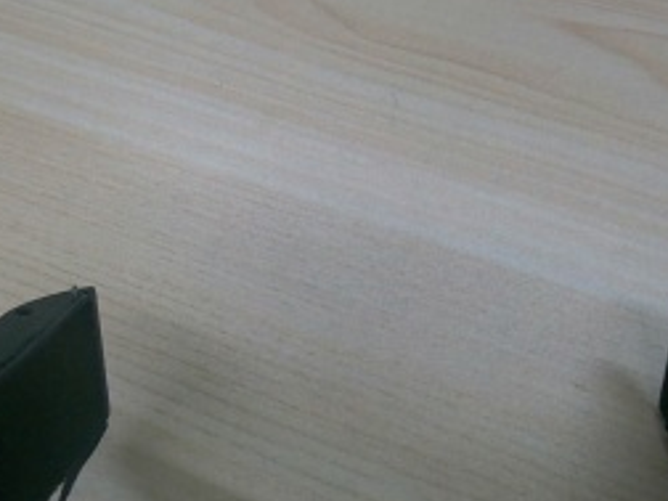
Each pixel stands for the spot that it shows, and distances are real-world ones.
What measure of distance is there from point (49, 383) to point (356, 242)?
64 millimetres

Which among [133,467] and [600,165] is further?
[600,165]

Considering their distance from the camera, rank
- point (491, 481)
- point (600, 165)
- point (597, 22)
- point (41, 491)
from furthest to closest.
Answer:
point (597, 22), point (600, 165), point (491, 481), point (41, 491)

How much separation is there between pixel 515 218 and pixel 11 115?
0.12 m

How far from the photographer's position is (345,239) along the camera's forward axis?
0.12m

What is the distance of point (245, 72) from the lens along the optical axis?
13.9 cm

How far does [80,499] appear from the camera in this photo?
0.311 feet

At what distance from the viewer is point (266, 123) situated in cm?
13.2

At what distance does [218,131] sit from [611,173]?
0.279 ft

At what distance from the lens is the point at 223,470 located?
9.6cm

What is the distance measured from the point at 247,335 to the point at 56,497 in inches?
1.64

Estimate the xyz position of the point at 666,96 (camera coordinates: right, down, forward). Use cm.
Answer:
(7.4, -3.4, 13.0)

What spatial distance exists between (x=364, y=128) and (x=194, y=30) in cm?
5.4

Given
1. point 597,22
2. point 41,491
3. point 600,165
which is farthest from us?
point 597,22

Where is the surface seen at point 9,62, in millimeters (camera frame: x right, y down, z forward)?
(-82, -48, 146)

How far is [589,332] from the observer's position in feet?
0.34

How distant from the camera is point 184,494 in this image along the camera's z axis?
0.310ft

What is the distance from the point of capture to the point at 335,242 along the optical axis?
11.6cm

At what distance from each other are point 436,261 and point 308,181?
3.2 centimetres

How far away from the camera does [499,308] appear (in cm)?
10.7

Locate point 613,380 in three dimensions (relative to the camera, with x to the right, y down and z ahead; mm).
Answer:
(49, 23, 100)

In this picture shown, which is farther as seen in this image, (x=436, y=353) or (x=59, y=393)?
(x=436, y=353)

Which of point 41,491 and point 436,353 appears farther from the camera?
point 436,353
